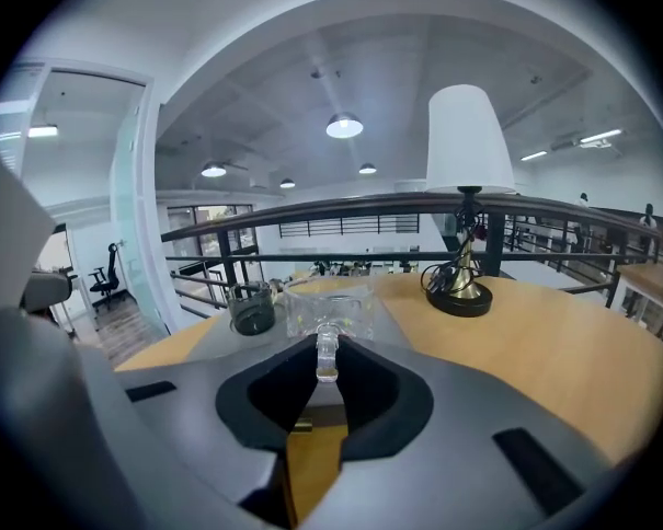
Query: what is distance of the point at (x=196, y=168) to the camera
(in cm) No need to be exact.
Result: 297 cm.
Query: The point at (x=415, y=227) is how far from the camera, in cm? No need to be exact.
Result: 476 cm.
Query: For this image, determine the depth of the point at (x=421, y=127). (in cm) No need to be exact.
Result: 315 cm.
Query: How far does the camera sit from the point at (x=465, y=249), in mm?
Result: 249 mm.
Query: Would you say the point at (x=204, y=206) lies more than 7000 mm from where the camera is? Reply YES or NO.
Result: NO.
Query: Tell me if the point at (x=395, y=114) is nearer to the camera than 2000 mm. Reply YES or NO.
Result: NO.
